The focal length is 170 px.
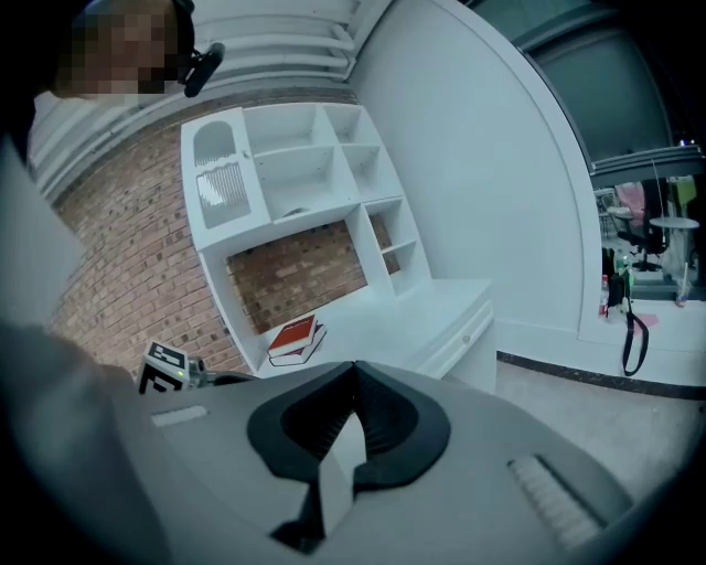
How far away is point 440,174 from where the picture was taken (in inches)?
33.18

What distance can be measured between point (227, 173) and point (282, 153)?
0.248m

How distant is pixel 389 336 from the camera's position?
521 mm

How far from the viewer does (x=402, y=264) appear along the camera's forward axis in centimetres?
104.0

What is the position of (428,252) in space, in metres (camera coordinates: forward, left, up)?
(1.174, -0.545, 0.212)

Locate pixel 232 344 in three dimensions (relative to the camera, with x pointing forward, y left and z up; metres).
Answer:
(0.748, 0.664, -0.347)

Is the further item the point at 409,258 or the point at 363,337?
the point at 409,258

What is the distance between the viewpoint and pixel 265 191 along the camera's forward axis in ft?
2.471

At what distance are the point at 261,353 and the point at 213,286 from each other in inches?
14.78

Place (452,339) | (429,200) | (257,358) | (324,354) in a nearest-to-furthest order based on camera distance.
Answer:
(452,339)
(324,354)
(257,358)
(429,200)

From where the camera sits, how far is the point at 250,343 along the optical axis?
0.625 metres

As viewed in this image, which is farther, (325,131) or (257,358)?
(325,131)

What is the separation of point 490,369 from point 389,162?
1.254 m

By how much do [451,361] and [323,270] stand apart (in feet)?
2.523

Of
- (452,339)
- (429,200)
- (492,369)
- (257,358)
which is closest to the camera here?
(452,339)

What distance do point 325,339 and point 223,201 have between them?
0.671 m

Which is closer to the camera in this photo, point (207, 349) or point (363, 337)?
point (363, 337)

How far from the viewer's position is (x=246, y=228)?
52.3 cm

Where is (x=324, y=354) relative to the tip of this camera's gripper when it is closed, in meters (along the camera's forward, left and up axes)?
(0.432, 0.097, -0.201)

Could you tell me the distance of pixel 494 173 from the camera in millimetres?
593

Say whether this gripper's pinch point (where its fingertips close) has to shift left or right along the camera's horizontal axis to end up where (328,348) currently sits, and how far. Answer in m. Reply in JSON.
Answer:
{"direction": "left", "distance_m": 0.092}

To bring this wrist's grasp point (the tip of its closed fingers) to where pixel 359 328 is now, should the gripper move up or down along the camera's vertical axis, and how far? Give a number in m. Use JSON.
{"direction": "down", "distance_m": 0.138}

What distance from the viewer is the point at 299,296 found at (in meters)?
0.901

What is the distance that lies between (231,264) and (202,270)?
0.545 feet

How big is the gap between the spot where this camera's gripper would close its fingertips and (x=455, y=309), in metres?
0.547

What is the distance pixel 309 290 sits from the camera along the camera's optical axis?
924mm

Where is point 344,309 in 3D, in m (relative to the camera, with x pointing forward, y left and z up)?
(0.872, 0.056, -0.153)
